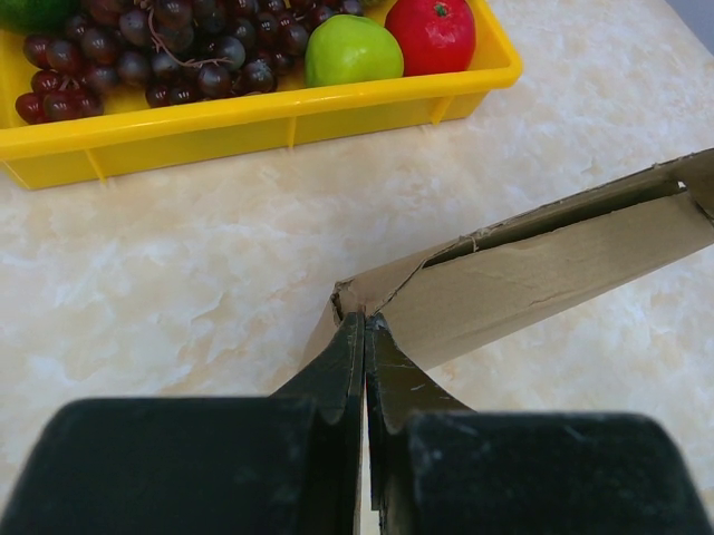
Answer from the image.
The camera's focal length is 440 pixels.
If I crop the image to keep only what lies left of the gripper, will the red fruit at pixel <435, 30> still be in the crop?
no
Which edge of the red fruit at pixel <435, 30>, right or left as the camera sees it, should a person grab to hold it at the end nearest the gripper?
left
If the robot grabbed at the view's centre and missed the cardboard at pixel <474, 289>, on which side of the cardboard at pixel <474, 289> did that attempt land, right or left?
left
